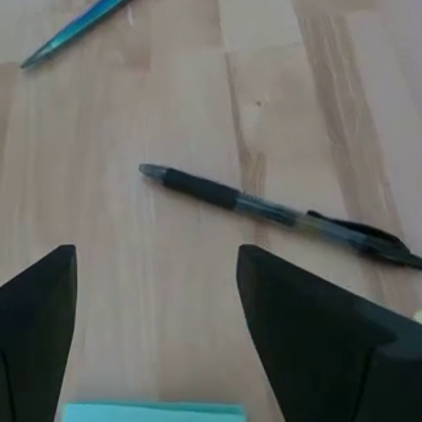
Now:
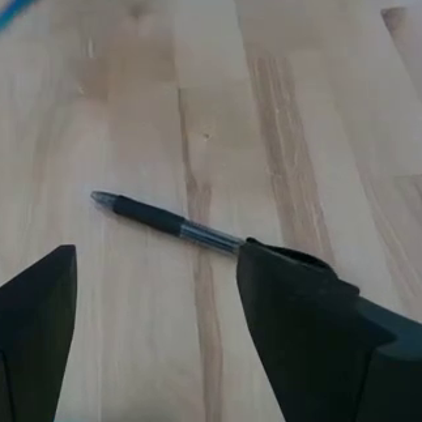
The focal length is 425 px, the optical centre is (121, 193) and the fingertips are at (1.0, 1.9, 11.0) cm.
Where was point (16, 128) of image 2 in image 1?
[56, 102]
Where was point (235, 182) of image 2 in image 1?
[293, 151]
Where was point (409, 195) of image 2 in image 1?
out of view
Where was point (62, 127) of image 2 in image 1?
[104, 99]
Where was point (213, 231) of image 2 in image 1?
[270, 204]
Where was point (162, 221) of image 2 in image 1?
[215, 194]
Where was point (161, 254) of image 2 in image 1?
[215, 229]
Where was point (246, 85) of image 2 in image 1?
[299, 49]
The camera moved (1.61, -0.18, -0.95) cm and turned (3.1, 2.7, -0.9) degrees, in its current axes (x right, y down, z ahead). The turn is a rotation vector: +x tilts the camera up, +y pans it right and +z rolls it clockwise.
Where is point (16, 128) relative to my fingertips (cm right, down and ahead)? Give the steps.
Same point in image 1: (56, 102)
Lens distortion: small
With the camera's turn undone = (56, 102) rotated by (-3.1, -2.7, 0.9) degrees = (37, 124)
Shift in x = 37 - 16 = 21 px
Pixels from centre = 37 - 121 = -84 px
Depth = (focal length * move right - pixels from centre * move ahead) / shift = (425 * 1.61 - (-84) * (-0.95)) / 21 = (684.25 - 79.8) / 21 = 604.45 / 21 = 28.8 cm
Right of the camera = (x - centre x) * depth / focal length = (16 - 121) * 28.8 / 425 = -7.1 cm
Down from the camera = (y - centre y) * depth / focal length = (128 - 193) * 28.8 / 425 = -4.4 cm
From the fingertips = (right, down, depth) - fingertips = (-7.1, -4.4, 28.8) - (1.0, 1.9, 11.0) = (-8.1, -6.3, 17.8) cm
Would the fingertips close on that exact spot? no
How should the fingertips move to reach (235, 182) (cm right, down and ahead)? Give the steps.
Same point in image 1: (293, 151)
Lens distortion: small
With the camera's turn undone = (293, 151) rotated by (-3.1, -2.7, 0.9) degrees = (270, 177)
Shift in x = 270 - 235 = 35 px
Pixels from centre = 270 - 121 = 149 px
Depth = (focal length * move right - pixels from centre * move ahead) / shift = (425 * 1.61 - 149 * (-0.95)) / 35 = (684.25 - (-141.55)) / 35 = 825.8 / 35 = 23.6 cm
Right of the camera = (x - centre x) * depth / focal length = (235 - 121) * 23.6 / 425 = 6.3 cm
Down from the camera = (y - centre y) * depth / focal length = (182 - 193) * 23.6 / 425 = -0.6 cm
From the fingertips = (right, down, depth) - fingertips = (6.3, -0.6, 23.6) - (1.0, 1.9, 11.0) = (5.3, -2.5, 12.6) cm
Would the fingertips close on that exact spot? no
